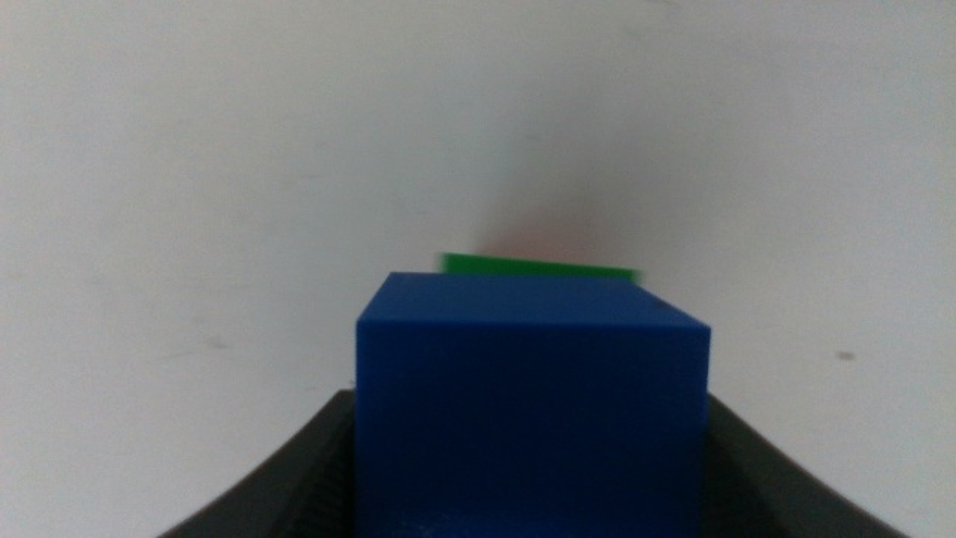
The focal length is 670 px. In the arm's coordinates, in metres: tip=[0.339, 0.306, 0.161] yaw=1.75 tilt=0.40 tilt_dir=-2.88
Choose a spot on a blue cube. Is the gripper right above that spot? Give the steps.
Blue cube: pixel (531, 405)
Spot straight below the gripper: (515, 447)
Error right in the image: about 0.003 m
Error up in the image: about 0.008 m
Image right, in the arm's axes = (cos(yaw), sin(yaw)) = (cos(1.75), sin(1.75)) = (-0.178, 0.984)
Image up, in the arm's axes = (-sin(yaw), cos(yaw)) = (-0.984, -0.178)
Move = error right * image right + error up * image up = 0.003 * (-0.178, 0.984) + 0.008 * (-0.984, -0.178) = (-0.008, 0.002) m
Target = tip + move = (0.339, 0.306) + (-0.008, 0.002) = (0.331, 0.308) m
Length of the move = sqrt((-0.008)^2 + 0.002^2) = 0.008 m
Lined up (within 0.02 m)? 0.008 < 0.02, so yes
